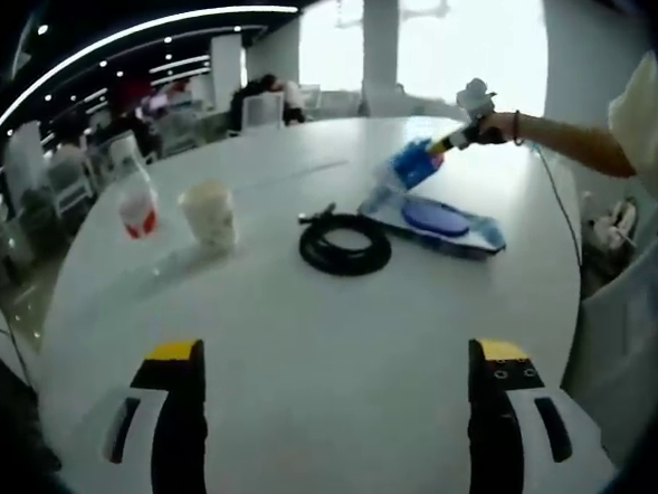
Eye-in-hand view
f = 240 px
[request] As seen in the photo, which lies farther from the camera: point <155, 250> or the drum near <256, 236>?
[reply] not in frame
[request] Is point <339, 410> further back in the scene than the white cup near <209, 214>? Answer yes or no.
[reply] no
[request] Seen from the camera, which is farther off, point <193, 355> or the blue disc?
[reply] the blue disc
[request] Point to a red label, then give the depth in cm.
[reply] <145, 221>, 21cm
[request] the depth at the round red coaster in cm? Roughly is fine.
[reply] not in the image
